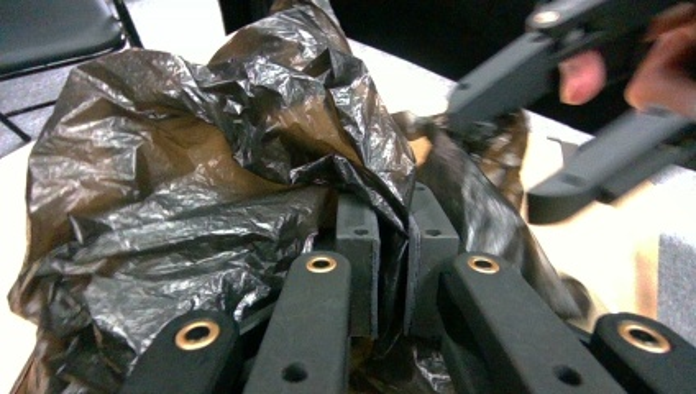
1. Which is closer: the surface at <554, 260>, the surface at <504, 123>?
The surface at <504, 123>, it seems.
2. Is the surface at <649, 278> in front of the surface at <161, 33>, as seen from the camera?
Yep
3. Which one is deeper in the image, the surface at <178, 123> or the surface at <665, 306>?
Probably the surface at <665, 306>.
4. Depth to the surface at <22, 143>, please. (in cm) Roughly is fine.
It's about 118 centimeters away.
